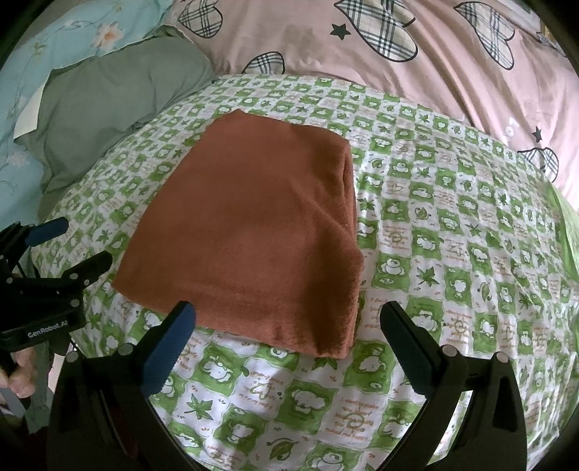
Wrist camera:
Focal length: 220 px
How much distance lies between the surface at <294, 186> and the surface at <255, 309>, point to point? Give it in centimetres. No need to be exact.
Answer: ~13 cm
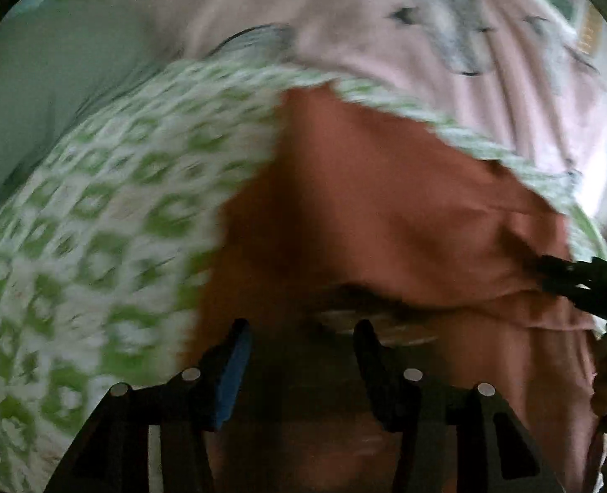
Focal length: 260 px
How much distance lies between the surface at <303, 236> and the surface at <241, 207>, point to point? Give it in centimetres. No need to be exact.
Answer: ~5 cm
